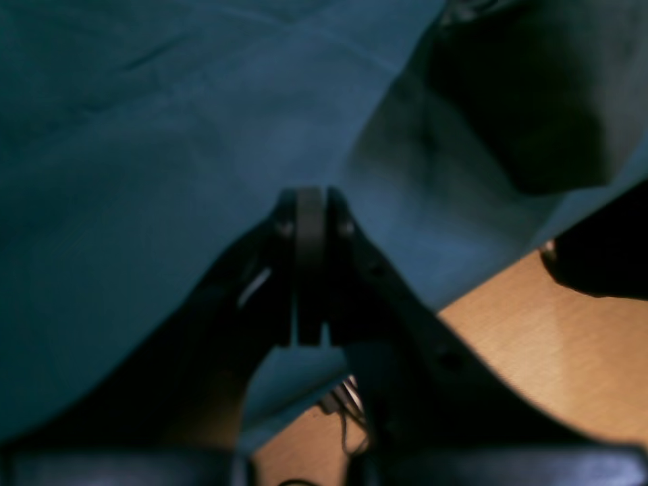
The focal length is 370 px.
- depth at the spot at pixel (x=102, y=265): 169mm
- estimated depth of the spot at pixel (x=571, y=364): 1037mm
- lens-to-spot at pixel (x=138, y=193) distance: 172mm
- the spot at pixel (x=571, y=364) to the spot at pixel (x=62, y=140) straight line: 1251mm
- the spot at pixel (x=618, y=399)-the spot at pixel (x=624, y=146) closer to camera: the spot at pixel (x=624, y=146)
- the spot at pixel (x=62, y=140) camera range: 166mm
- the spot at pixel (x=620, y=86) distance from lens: 205mm
